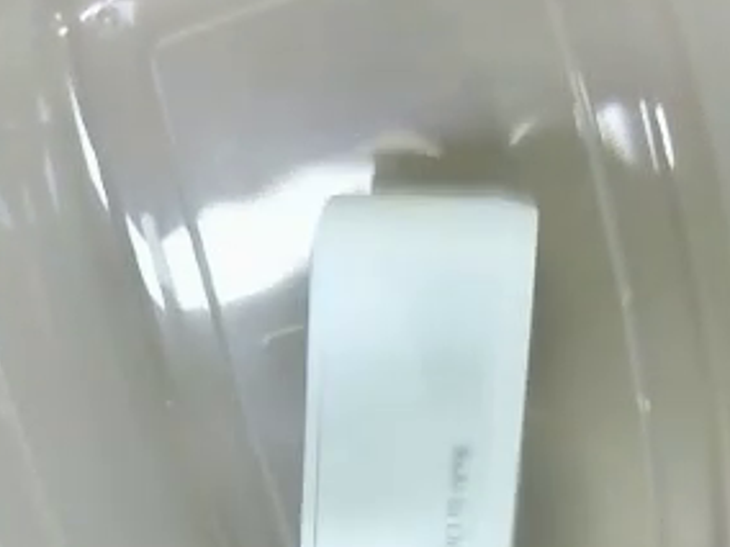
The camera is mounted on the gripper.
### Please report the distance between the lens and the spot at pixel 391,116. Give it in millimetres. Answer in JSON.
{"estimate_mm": 260}

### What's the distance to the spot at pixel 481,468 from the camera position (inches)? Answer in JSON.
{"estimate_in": 7.4}

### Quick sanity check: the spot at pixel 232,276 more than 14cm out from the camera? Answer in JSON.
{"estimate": true}

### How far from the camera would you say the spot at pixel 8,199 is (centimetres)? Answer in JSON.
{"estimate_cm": 22.9}

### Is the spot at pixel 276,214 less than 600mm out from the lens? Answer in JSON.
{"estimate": true}

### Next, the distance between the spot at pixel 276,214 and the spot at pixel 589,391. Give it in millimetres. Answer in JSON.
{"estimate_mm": 105}

